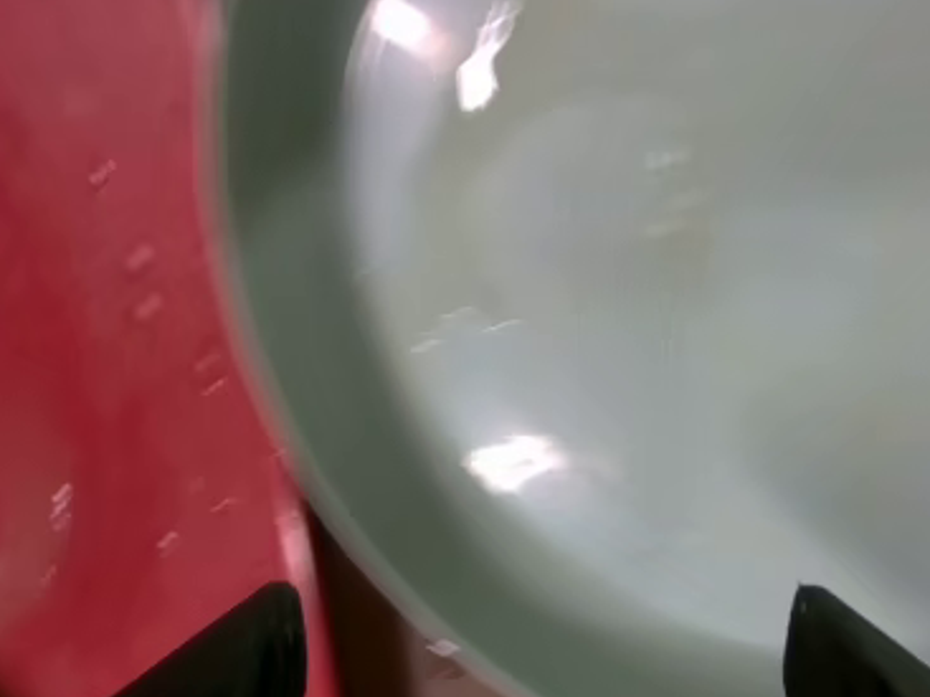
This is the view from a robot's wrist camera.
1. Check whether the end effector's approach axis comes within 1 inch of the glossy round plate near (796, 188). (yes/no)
No
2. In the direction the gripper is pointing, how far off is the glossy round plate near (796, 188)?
2.1 inches
